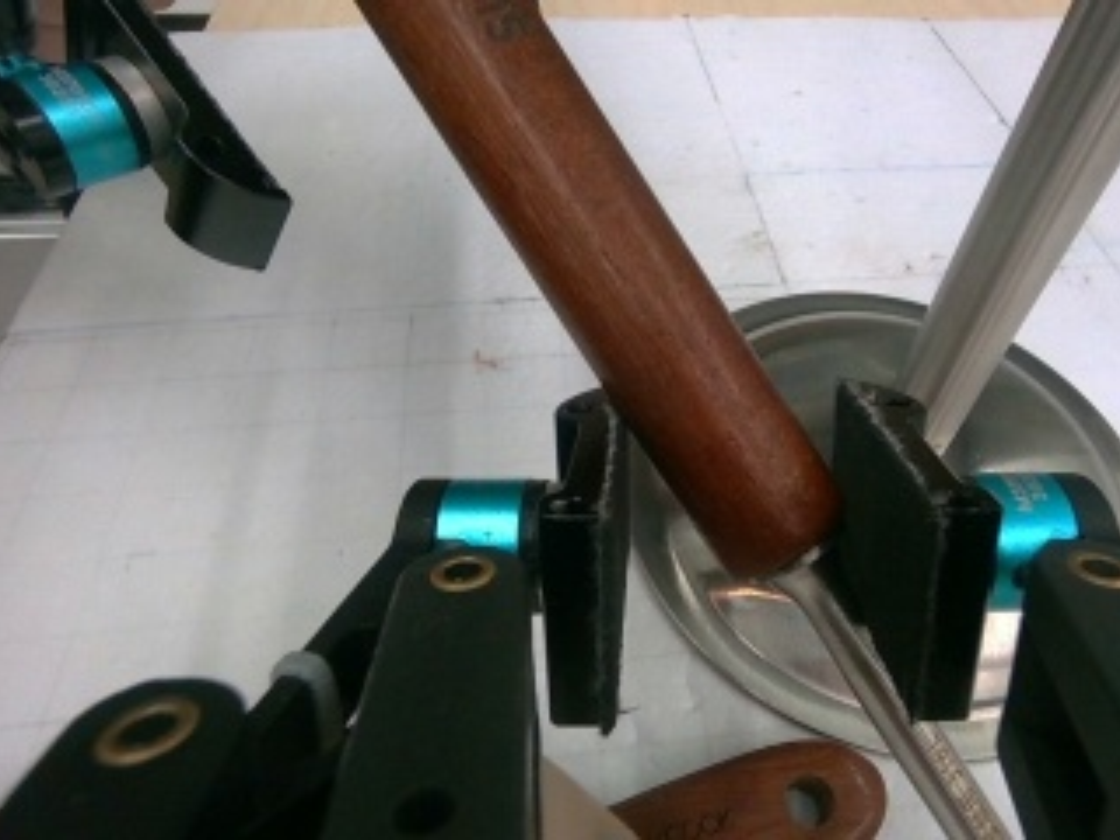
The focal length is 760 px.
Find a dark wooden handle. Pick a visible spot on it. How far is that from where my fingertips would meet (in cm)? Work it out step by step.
Where the fingertips would meet: pixel (715, 462), depth ≈ 11.2 cm
Dark wooden handle: pixel (614, 264), depth ≈ 8.6 cm
Ahead = object depth - fingertip depth = 8.6 - 11.2 = -2.6 cm
Right of the fingertips ≈ -1.4 cm
Down from the fingertips ≈ -2.4 cm
Straight-line distance = sqrt(ahead^2 + right^2 + down^2) = sqrt((-2.6)^2 + (-1.4)^2 + (-2.4)^2) = 3.8 cm
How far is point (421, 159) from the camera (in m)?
0.298
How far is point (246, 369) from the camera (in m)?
0.228
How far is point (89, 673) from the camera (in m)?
0.170
